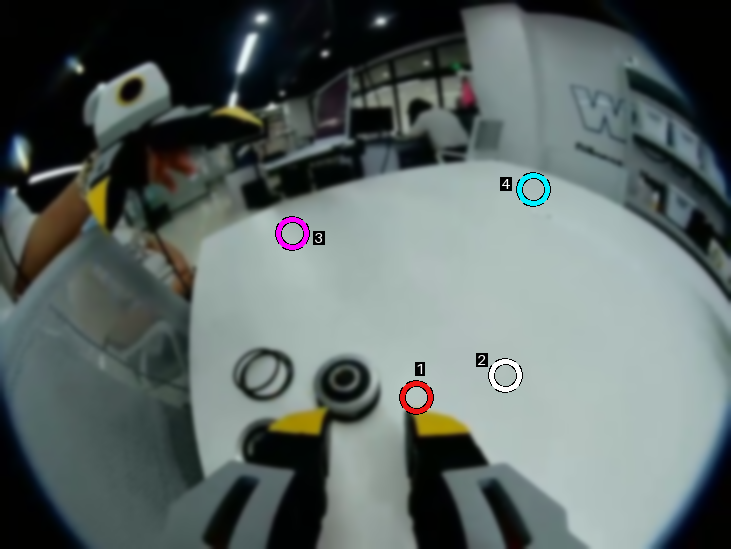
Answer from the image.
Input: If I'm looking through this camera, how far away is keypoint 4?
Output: 19.3 in
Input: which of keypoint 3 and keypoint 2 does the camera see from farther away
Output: Keypoint 3
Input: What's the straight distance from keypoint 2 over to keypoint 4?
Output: 22.8 in
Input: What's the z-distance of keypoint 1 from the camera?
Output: 5.8 in
